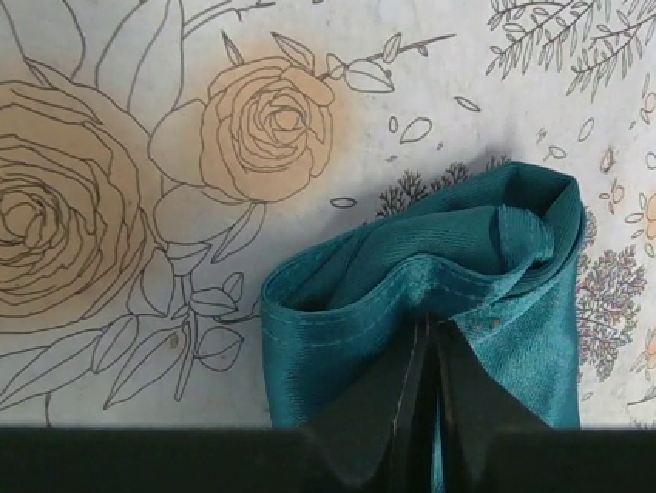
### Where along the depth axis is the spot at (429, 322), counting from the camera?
I'd say 13.5 cm.

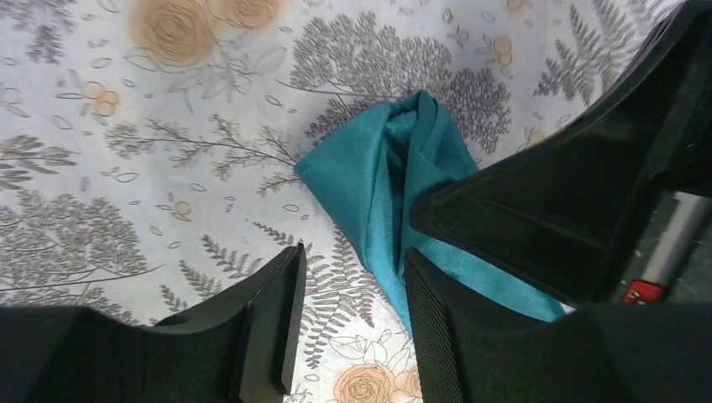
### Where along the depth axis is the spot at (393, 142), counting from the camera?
I'd say 18.4 cm.

